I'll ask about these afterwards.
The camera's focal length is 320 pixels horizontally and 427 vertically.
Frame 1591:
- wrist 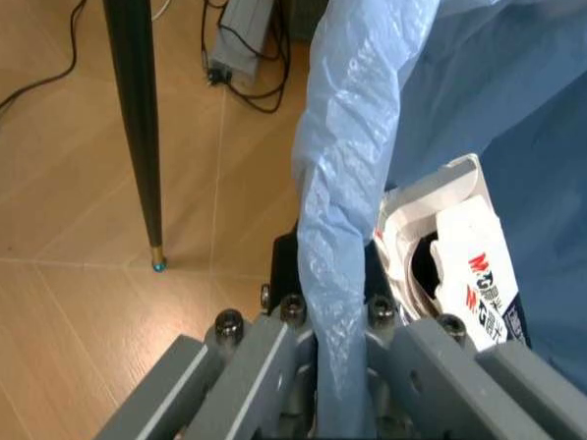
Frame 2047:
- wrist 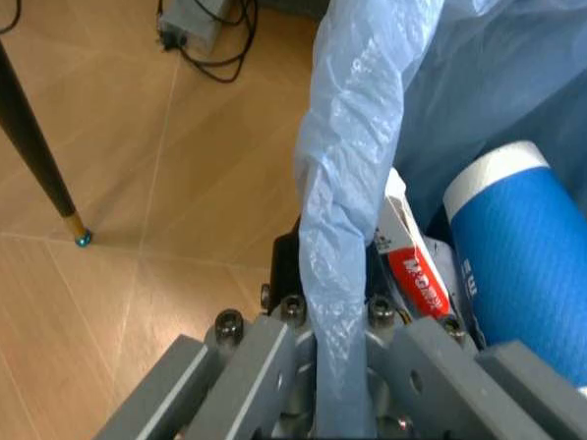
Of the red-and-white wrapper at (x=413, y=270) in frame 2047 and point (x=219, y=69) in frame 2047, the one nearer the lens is the red-and-white wrapper at (x=413, y=270) in frame 2047.
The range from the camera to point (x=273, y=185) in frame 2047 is 80.6cm.
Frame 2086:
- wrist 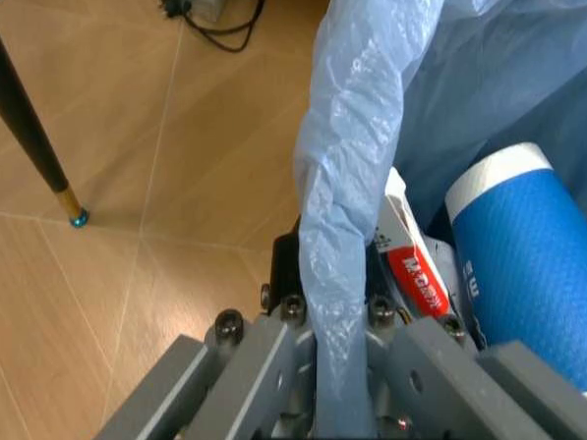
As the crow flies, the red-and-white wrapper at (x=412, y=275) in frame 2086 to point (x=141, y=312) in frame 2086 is 60.2cm.
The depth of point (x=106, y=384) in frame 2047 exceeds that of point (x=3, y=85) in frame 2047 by 22.9cm.
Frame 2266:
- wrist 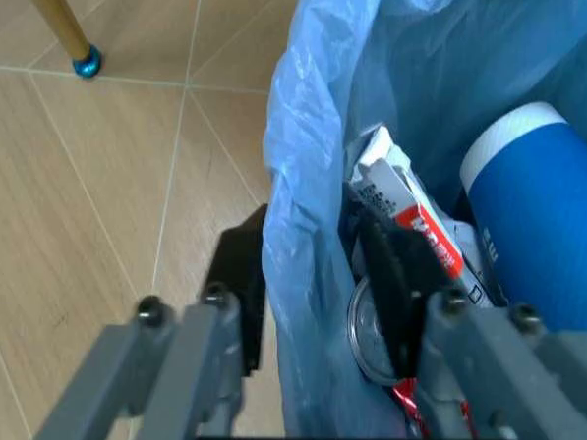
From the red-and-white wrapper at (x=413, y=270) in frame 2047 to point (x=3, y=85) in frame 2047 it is 51.6cm.
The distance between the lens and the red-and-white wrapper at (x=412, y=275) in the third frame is 13.2cm.
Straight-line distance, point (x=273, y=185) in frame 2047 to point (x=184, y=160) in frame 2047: 22.6cm.
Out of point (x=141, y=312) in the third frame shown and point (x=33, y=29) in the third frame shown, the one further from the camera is point (x=33, y=29) in the third frame shown.
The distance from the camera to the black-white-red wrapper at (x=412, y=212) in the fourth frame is 13.9cm.
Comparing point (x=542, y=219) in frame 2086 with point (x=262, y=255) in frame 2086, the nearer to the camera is point (x=542, y=219) in frame 2086.
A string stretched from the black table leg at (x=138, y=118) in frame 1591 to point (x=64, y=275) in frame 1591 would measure 48.5cm.
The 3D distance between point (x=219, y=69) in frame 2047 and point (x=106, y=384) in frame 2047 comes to 63.4cm.
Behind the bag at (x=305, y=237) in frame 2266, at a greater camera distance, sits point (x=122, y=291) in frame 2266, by 23.0cm.
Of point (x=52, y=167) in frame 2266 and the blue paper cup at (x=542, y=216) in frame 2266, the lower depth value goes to the blue paper cup at (x=542, y=216) in frame 2266.
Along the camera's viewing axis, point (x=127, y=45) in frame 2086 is 77.4cm out.
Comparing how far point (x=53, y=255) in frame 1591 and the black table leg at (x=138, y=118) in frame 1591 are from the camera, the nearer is the black table leg at (x=138, y=118) in frame 1591.
